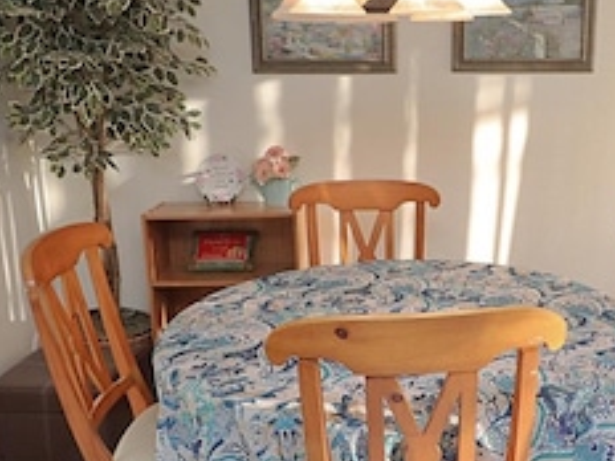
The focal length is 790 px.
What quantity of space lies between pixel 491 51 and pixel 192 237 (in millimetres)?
1481

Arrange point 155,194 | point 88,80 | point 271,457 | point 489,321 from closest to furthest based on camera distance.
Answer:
1. point 489,321
2. point 271,457
3. point 88,80
4. point 155,194

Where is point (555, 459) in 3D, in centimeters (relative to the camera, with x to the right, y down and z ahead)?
(55, 51, 166)

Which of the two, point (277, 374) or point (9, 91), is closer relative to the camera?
point (277, 374)

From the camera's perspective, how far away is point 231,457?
1698 mm

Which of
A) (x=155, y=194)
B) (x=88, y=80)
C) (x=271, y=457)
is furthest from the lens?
(x=155, y=194)

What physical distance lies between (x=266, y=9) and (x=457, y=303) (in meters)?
1.74

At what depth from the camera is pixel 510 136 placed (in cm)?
332

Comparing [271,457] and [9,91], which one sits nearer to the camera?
[271,457]

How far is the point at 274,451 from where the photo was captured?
1.63 metres

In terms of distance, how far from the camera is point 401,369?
1363mm

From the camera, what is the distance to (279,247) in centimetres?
336

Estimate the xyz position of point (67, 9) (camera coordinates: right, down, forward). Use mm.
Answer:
(-809, -772, 2944)

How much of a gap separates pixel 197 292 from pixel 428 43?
1.42 metres

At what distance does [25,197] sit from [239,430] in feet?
7.03

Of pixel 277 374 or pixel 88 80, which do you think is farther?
pixel 88 80

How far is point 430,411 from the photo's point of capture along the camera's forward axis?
1.58 meters

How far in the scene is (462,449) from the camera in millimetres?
1491

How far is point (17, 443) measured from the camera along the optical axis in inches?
119

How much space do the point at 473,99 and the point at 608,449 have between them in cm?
193

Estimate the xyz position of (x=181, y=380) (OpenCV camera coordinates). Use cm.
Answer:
(-26, 33, 177)

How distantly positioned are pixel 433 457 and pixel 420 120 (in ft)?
6.85

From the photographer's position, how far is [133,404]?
8.11 feet
